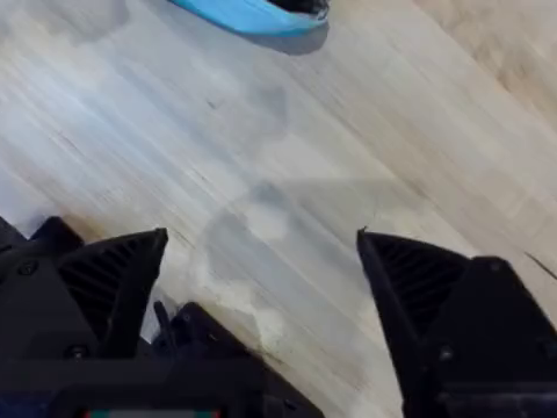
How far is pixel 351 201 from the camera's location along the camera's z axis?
0.448 meters

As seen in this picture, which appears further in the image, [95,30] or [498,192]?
[498,192]

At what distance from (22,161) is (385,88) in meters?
0.386

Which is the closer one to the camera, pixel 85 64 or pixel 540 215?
pixel 85 64

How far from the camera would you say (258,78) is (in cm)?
43.2

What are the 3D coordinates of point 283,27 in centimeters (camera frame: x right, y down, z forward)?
(0.4, -15.0, 35.0)

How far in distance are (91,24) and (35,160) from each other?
0.152m

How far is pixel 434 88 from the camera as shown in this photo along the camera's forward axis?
0.437m

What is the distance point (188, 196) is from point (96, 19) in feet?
0.665

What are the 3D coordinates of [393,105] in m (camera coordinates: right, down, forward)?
(0.117, -0.106, 0.438)

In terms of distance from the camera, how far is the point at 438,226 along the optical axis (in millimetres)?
453

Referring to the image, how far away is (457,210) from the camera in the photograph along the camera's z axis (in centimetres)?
45.2

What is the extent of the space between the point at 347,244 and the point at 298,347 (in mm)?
125

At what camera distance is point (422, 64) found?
434 millimetres

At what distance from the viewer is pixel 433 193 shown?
449mm

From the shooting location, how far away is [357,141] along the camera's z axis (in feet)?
1.448

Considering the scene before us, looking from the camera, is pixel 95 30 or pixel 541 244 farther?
pixel 541 244

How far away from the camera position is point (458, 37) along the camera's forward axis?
43.2cm

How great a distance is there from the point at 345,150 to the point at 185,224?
0.606 ft

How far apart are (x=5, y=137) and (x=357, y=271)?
1.304 feet

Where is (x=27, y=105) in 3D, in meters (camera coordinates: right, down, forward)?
(-0.261, -0.108, 0.428)
